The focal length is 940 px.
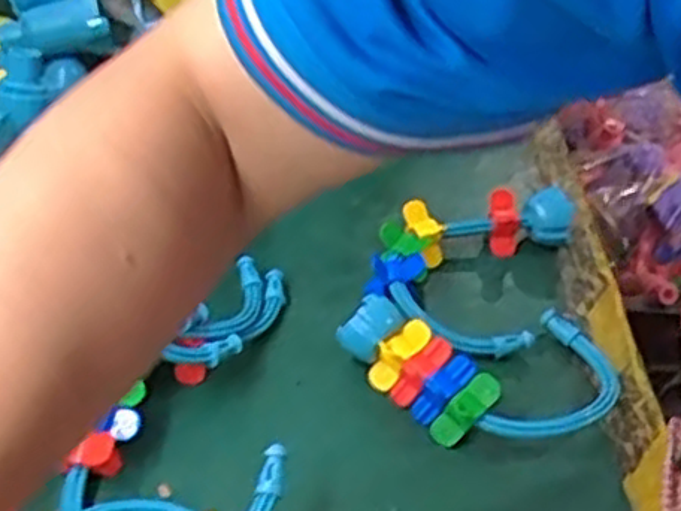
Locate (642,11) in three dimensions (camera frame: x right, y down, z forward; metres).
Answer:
(0.081, -0.065, 0.254)

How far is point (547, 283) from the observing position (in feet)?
2.600

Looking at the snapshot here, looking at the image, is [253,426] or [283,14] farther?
[253,426]

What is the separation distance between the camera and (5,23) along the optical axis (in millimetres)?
876

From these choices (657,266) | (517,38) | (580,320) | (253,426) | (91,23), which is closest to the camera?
(517,38)

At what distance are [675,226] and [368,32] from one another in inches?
43.61

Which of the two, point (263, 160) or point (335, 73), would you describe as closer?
point (335, 73)

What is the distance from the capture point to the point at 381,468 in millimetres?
629

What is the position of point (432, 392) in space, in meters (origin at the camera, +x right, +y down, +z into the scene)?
(0.063, 0.094, 0.655)

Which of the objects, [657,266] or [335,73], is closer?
[335,73]

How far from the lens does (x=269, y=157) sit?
0.997 feet

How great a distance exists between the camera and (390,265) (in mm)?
748

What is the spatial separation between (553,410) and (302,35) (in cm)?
48.0

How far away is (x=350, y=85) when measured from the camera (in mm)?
266

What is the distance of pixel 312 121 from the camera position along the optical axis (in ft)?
0.929

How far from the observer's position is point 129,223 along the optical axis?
0.274 metres

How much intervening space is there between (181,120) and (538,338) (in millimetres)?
492

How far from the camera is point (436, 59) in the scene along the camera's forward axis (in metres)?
0.259

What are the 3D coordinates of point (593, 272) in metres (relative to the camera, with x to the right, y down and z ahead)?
(0.210, 0.014, 0.789)

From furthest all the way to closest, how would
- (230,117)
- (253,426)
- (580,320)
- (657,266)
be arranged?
(657,266) > (580,320) > (253,426) > (230,117)

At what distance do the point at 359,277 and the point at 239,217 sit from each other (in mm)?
431

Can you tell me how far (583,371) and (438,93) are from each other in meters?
0.488

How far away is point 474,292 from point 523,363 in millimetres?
86
